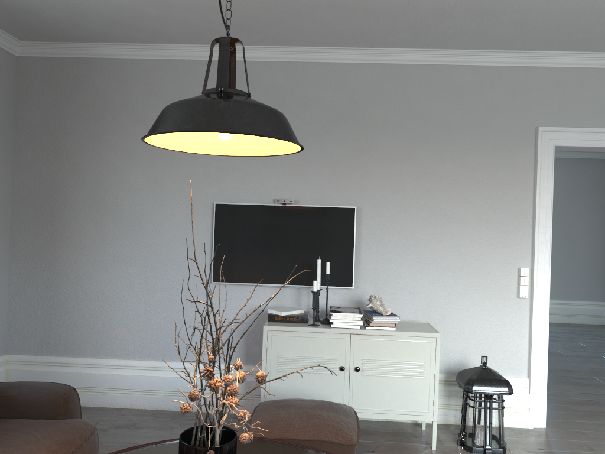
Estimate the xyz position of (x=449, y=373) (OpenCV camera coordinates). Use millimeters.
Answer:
(1094, 1110, 3887)

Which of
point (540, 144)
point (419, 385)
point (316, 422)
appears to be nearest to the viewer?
point (316, 422)

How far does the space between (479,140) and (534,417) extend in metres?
2.07

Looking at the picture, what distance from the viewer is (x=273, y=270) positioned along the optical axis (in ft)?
12.8

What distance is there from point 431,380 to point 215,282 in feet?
5.50

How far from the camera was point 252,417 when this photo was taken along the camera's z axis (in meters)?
2.76

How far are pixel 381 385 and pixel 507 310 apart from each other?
3.87 feet

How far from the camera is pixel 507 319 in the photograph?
12.7 ft

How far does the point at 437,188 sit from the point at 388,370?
139 cm

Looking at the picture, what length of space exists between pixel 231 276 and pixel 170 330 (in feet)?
2.06

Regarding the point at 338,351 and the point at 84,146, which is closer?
the point at 338,351

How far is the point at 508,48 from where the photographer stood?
376 cm

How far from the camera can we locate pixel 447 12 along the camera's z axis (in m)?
3.17

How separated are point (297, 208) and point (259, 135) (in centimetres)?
247

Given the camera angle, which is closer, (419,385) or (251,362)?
(419,385)

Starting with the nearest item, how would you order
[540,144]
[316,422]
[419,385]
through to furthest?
1. [316,422]
2. [419,385]
3. [540,144]

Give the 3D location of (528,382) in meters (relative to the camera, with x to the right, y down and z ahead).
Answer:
(1.66, 1.16, 3.84)

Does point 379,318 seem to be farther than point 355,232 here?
No

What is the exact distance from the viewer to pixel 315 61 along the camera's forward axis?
3929 millimetres

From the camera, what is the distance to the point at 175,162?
3983mm

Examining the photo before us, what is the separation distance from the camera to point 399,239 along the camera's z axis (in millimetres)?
3907

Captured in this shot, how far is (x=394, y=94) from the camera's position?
3912 millimetres

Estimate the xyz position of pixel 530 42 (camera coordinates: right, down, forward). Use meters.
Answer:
(1.58, -1.25, 3.62)
